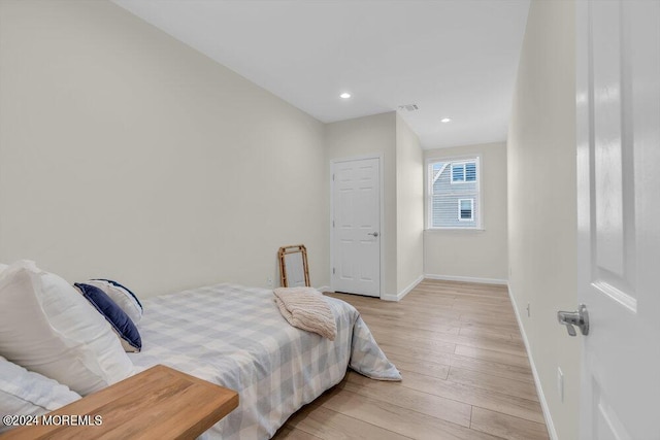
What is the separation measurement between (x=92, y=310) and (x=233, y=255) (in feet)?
6.44

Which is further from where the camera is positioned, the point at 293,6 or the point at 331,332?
the point at 293,6

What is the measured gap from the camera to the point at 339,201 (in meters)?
4.67

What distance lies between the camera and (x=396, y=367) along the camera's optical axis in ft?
7.57

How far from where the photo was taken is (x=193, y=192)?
2.69 m

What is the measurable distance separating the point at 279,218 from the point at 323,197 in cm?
110

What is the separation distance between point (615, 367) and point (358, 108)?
13.3ft

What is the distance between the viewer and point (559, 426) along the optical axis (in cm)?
138

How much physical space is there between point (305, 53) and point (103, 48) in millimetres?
1590

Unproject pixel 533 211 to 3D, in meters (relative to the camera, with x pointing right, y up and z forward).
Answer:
(1.46, 0.06, 2.10)

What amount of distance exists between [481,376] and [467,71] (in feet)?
9.44

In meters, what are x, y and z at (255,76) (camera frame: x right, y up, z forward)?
(-0.83, 1.58, 3.25)

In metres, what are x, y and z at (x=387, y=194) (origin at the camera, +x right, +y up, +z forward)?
(0.84, 0.38, 4.29)

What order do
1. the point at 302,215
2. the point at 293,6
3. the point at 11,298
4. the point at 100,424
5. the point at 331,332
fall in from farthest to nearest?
the point at 302,215, the point at 293,6, the point at 331,332, the point at 11,298, the point at 100,424

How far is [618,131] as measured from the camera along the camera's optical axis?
512 millimetres

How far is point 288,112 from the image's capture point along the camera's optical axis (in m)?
3.94

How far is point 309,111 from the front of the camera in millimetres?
4281

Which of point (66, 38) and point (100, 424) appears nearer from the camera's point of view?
point (100, 424)

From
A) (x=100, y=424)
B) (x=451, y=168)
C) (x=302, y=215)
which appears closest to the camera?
(x=100, y=424)

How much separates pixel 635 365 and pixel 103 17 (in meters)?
3.12

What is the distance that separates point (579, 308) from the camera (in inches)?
27.8

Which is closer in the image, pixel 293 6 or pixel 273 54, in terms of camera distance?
pixel 293 6

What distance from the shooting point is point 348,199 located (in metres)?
4.60
